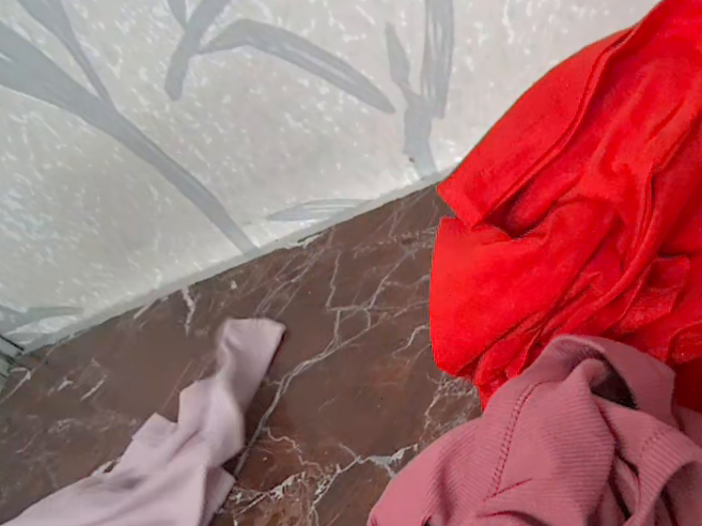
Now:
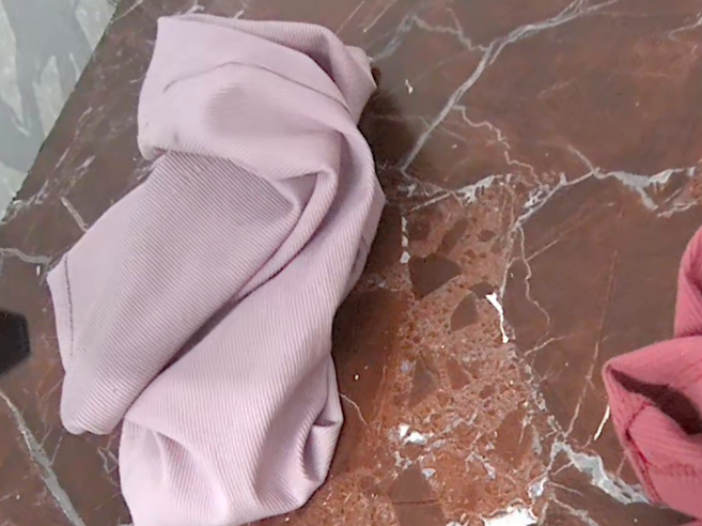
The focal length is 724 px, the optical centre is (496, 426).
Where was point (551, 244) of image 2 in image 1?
[336, 517]
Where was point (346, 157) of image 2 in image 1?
[186, 483]
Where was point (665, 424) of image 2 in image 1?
out of view
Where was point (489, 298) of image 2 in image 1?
out of view
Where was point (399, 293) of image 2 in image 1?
out of view
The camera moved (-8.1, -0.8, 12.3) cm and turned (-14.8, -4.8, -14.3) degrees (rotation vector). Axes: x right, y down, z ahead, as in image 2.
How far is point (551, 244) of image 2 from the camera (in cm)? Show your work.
In image 1: (336, 517)
Lens distortion: small, but non-square pixels can throw off triangulation
Estimated depth ≈ 32.2 cm
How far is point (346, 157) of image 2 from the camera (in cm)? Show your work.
In image 1: (186, 483)
Lens distortion: small, but non-square pixels can throw off triangulation
Estimated depth ≈ 33.5 cm
